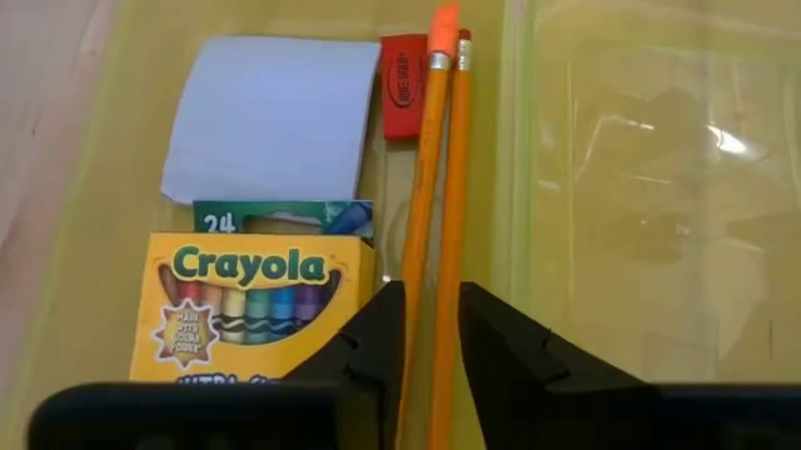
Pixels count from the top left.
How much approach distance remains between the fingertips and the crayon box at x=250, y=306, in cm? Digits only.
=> 1.3
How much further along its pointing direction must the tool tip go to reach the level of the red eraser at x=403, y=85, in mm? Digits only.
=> 74
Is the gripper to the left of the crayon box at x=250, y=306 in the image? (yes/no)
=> No
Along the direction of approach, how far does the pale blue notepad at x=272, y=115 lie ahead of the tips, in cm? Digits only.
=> 6.8
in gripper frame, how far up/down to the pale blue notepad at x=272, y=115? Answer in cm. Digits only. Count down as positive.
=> -4.2
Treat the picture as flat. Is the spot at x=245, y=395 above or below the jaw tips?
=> Below
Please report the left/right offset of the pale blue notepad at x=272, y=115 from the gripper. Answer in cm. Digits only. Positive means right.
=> -6.0
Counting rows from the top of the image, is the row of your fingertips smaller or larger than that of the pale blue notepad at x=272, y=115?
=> Larger
